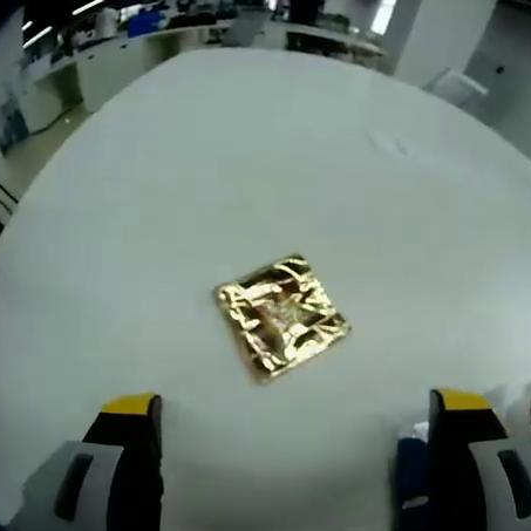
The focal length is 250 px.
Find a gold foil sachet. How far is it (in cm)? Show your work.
Position in the image: (281, 317)
Edge pixels: (257, 269), (308, 359)
Apparent span = √((308 - 257)² + (359 - 269)²) = 103 px
Physical span ≈ 6.4 cm
Depth = focal length · physical span / apparent span = 250 · 6.4 / 103 = 15.5 cm
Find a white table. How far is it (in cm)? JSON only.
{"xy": [149, 211], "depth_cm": 16.9}
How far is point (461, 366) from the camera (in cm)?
15.1
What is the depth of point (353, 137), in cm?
26.6
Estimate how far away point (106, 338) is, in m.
0.121
